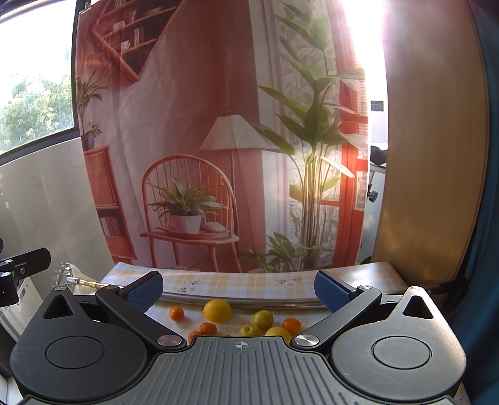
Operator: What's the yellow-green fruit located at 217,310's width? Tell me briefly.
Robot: About 6.5 cm.
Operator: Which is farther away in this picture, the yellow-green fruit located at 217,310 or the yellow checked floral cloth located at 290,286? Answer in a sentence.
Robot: The yellow checked floral cloth is more distant.
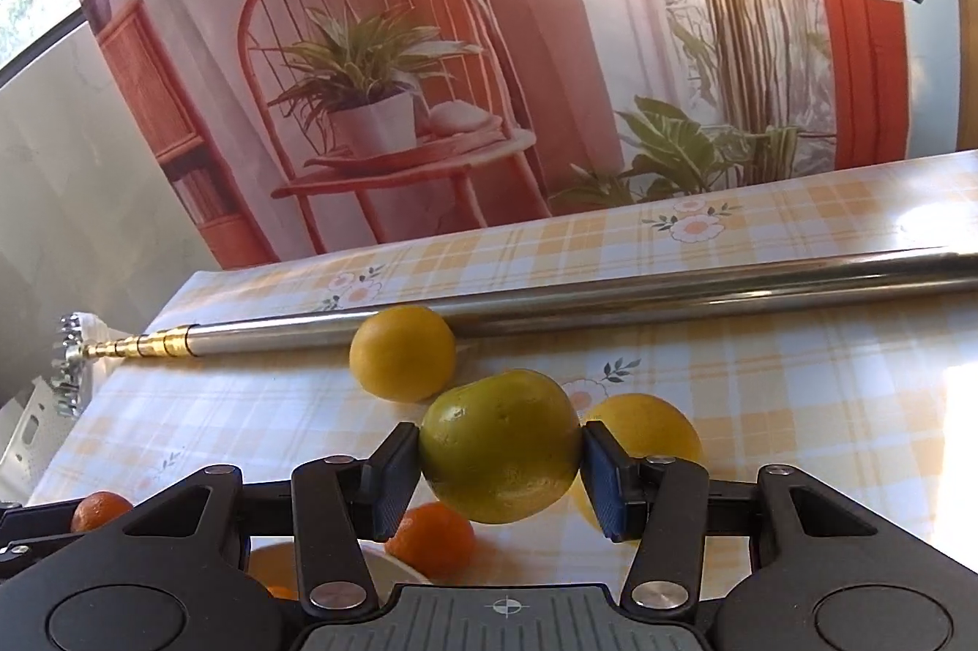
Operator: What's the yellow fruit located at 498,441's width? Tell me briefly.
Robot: About 4.1 cm.
